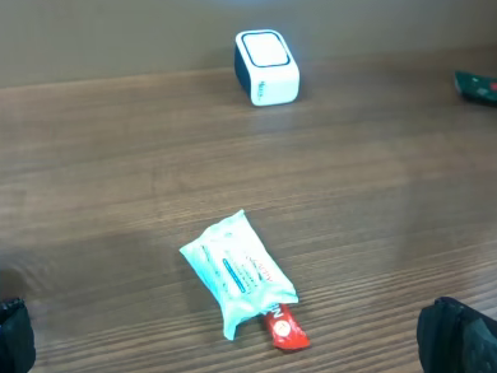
From the fingertips, the distance to the packet located at (240, 274) comes to 31.7 cm.
